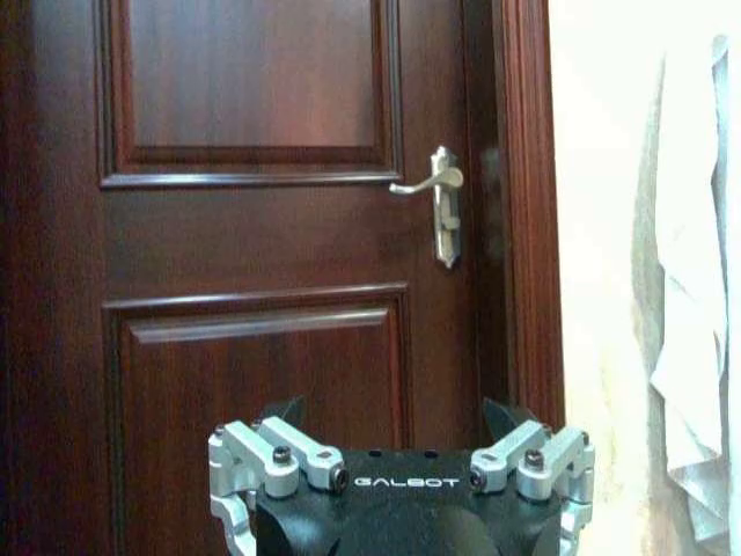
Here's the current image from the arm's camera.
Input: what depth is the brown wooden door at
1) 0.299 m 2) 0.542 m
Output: 2
